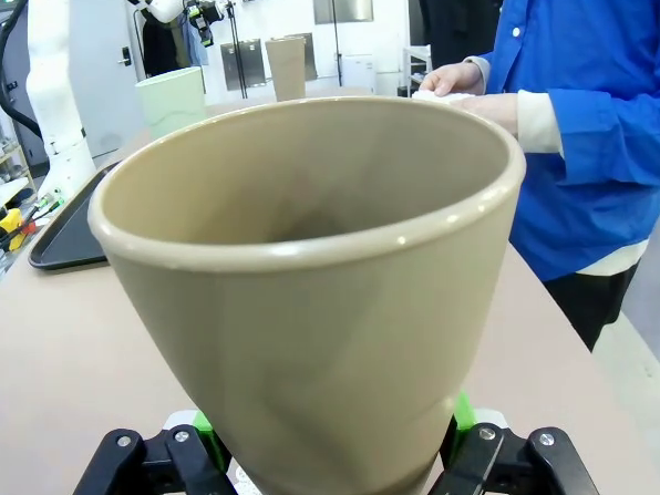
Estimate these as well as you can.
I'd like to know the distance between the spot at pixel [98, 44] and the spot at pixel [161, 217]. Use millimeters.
4507 millimeters.
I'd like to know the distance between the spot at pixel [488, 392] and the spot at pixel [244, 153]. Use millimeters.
205 millimeters.
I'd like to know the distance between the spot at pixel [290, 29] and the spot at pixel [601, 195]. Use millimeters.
3957 millimeters.
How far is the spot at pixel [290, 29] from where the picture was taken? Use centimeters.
365.7 centimeters.
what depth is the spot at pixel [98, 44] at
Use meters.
3.309 meters.
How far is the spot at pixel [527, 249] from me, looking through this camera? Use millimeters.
531 millimeters.
